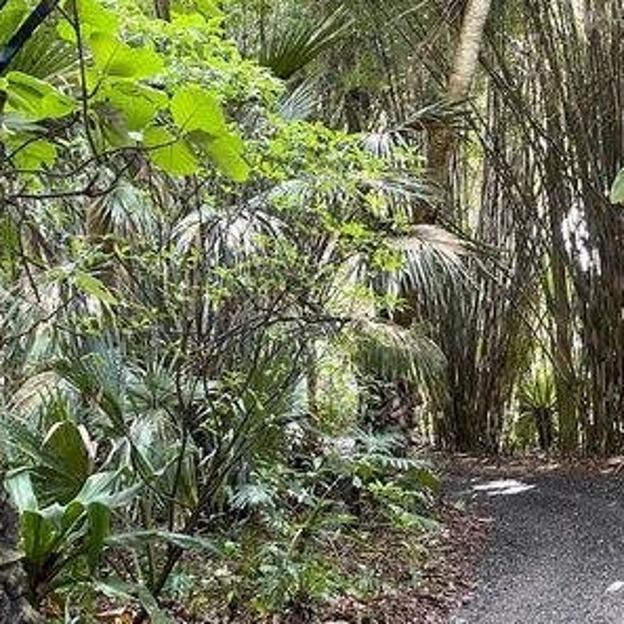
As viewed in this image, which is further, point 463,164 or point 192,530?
point 463,164

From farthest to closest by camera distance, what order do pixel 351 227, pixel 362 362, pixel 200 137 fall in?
pixel 362 362
pixel 351 227
pixel 200 137

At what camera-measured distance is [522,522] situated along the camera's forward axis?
4.60 metres

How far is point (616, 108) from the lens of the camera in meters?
5.26

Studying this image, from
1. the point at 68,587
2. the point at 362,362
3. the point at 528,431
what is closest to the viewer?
the point at 68,587

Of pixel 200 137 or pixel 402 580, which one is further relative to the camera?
pixel 402 580

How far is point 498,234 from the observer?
5997mm

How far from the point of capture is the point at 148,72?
82.7 inches

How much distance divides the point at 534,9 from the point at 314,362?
2.45 metres

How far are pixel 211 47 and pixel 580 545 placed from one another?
2.34 metres

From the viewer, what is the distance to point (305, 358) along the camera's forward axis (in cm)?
402

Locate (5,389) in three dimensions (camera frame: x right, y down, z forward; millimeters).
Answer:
(-1020, 256, 3727)

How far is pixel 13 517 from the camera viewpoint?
225cm

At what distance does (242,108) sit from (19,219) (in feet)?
3.49

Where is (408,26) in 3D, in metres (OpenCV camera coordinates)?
(0.54, -1.60, 5.97)

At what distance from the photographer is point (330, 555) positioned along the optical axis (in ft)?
13.0

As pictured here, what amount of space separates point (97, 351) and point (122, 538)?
0.97 meters

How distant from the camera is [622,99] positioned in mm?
5236

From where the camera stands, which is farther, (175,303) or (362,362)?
(362,362)

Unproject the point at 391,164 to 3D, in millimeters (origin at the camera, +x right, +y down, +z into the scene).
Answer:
(354, -651, 4757)

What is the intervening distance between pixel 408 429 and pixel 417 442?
2.22 feet

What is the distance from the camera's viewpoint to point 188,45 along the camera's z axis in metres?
3.45

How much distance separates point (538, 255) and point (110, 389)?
2942 mm
